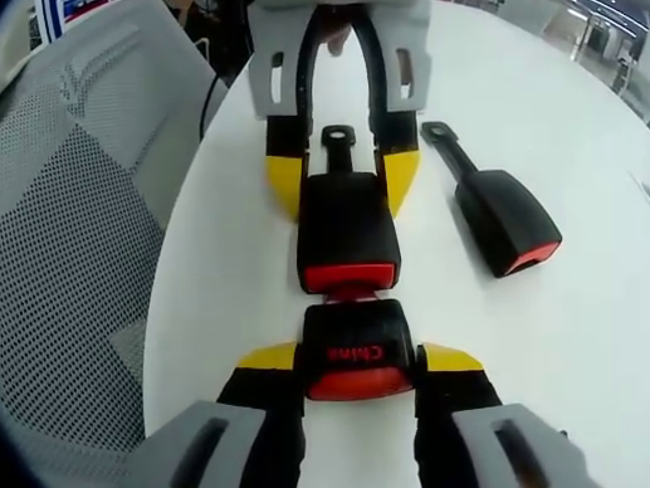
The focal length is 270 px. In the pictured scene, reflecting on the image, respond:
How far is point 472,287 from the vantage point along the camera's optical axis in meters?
0.14

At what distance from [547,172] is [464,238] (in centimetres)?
15.7

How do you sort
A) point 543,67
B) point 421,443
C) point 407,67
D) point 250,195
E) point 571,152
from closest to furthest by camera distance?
1. point 421,443
2. point 407,67
3. point 250,195
4. point 571,152
5. point 543,67

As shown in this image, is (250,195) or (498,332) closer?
(498,332)

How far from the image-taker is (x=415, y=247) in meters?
0.16

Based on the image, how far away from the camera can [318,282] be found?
13.0 cm

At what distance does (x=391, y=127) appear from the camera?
132mm

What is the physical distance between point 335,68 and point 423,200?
0.26 metres

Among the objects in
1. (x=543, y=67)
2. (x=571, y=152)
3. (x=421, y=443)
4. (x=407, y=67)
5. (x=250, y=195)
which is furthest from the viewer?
(x=543, y=67)

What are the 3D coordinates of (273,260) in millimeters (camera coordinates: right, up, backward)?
(-32, -10, -161)

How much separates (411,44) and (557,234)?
14.3 centimetres

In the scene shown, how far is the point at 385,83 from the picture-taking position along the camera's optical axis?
11.8 centimetres

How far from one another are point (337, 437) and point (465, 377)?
7.2 centimetres

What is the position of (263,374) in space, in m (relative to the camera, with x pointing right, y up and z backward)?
(-0.022, -0.045, -0.083)

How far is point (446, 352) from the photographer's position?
0.09 metres

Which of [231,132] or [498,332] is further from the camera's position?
[231,132]

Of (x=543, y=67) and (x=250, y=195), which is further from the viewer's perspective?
(x=543, y=67)

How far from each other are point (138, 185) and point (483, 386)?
0.41 metres

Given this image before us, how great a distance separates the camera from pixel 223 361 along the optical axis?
0.423ft

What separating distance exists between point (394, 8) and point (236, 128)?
0.20 m

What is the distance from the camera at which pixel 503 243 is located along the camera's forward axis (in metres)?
0.13

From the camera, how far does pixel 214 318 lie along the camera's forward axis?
14.3cm

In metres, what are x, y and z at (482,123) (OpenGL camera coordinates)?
(0.174, 0.135, -0.240)
